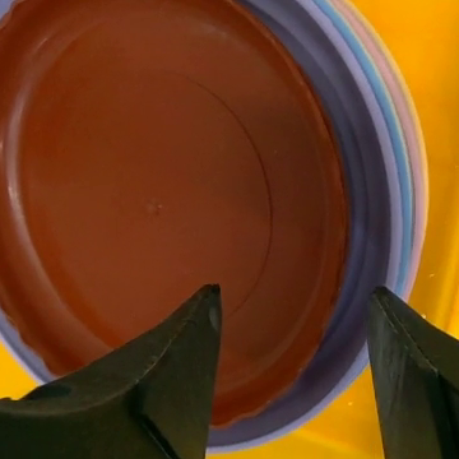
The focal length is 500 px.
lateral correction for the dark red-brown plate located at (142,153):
left
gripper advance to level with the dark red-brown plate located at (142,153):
0.069 meters
